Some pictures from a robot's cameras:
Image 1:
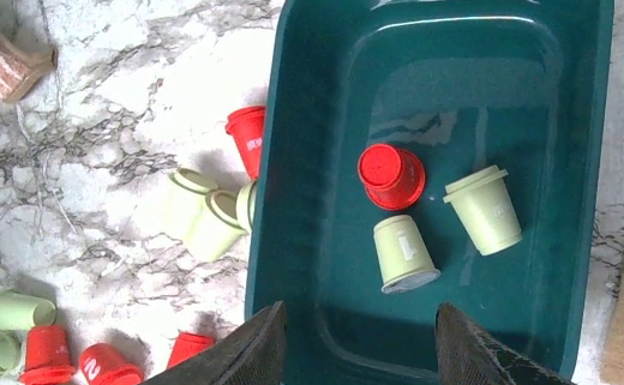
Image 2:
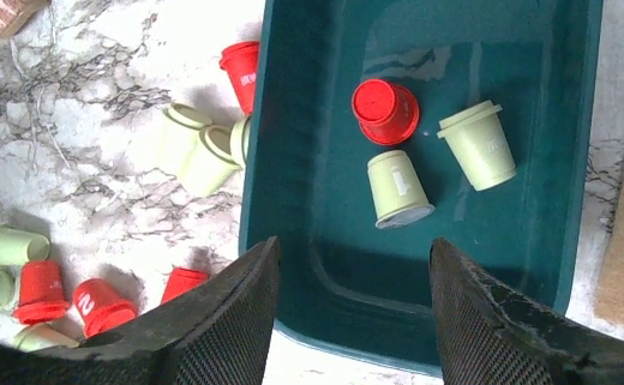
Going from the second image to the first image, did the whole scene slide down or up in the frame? down
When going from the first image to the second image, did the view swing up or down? down
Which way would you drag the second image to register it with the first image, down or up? down
